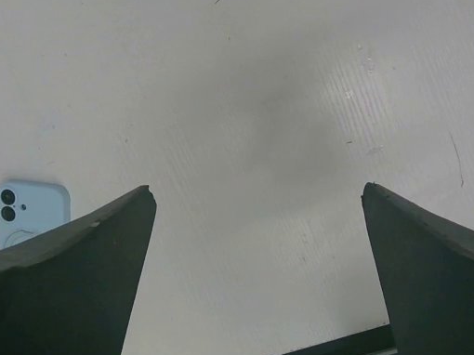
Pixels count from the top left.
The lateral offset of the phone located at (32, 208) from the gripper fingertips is 23.4 cm to the left.
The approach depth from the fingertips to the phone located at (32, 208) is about 10.5 cm.
